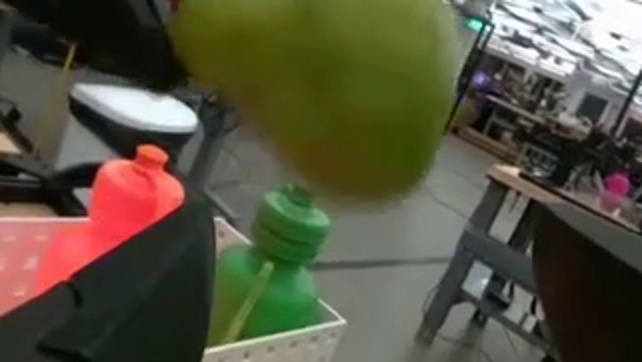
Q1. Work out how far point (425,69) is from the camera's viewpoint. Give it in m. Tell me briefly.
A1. 0.17 m from the camera.

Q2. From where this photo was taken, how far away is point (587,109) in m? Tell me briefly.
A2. Approximately 4.68 m.

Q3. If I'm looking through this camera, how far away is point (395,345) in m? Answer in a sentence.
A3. I'd estimate 2.62 m.

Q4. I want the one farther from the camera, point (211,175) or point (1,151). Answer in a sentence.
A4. The more distant is point (211,175).

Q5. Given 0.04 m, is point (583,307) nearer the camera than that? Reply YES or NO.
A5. NO

